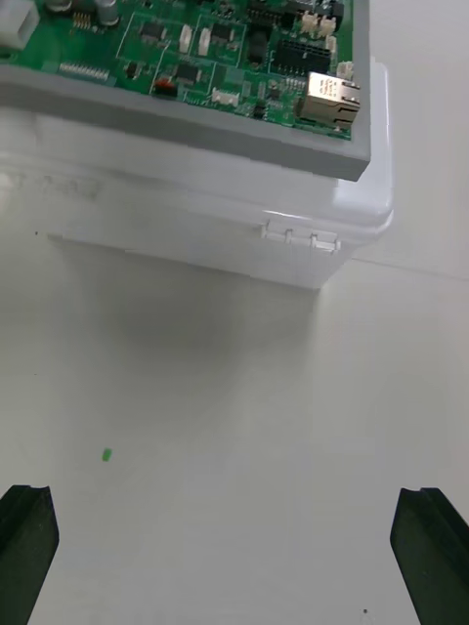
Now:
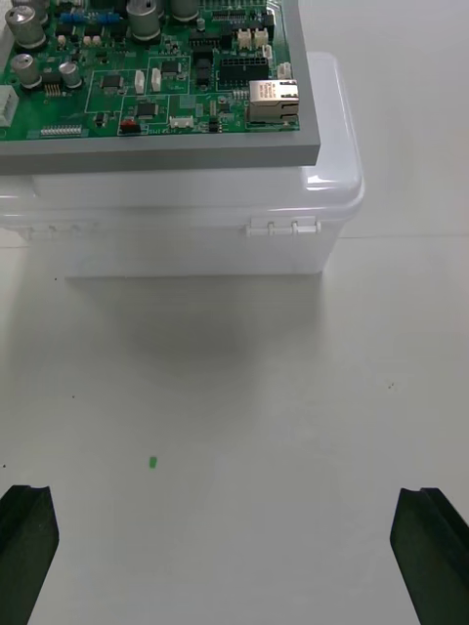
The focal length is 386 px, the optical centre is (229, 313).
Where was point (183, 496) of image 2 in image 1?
[132, 496]
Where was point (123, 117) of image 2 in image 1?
[159, 75]
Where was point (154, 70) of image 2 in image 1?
[204, 31]
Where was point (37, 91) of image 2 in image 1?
[63, 17]
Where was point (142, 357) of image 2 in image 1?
[116, 339]
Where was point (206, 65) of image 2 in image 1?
[262, 41]
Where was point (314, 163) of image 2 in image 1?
[356, 179]
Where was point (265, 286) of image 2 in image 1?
[260, 290]
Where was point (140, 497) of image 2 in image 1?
[85, 490]
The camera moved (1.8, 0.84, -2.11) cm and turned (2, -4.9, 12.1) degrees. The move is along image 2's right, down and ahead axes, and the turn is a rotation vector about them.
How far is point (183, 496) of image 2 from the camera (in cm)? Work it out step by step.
Match in image 1: (132, 496)
Lens distortion: small
Corrected for the turn = (132, 496) rotated by (-2, 4.9, -12.1) degrees = (207, 523)
Disparity in y = 523 - 496 = 27 px
Pixels from centre = 523 - 313 = 210 px
Depth = (focal length * move down - pixels from centre * move ahead) / disparity = (386 * 0.84 - 210 * (-2.11)) / 27 = (324.24 - (-443.1)) / 27 = 767.34 / 27 = 28.4 cm
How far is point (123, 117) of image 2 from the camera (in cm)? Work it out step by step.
Match in image 1: (159, 75)
Lens distortion: small
Corrected for the turn = (159, 75) rotated by (-2, 4.9, -12.1) degrees = (148, 113)
Disparity in x = 148 - 123 = 25 px
Pixels from centre = 148 - 229 = -81 px
Depth = (focal length * move right - pixels from centre * move ahead) / disparity = (386 * 1.8 - (-81) * (-2.11)) / 25 = (694.8 - 170.91) / 25 = 523.89 / 25 = 21.0 cm
